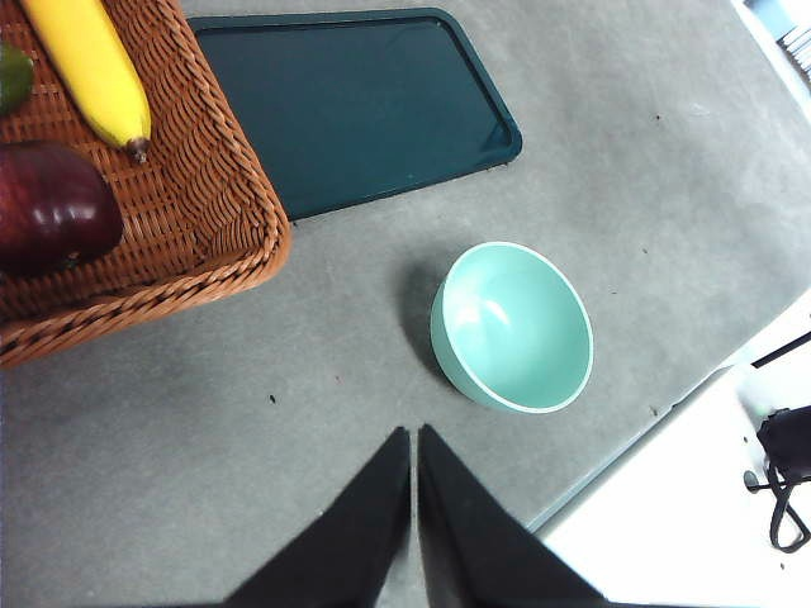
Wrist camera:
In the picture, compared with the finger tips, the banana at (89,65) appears higher.
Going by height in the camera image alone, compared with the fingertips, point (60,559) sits lower.
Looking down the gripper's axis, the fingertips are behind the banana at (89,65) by 238 mm.
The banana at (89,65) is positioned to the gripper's left.
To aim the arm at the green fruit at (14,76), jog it 207 mm to the left and 78 mm up.
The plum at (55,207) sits 232 mm from the gripper's fingertips.
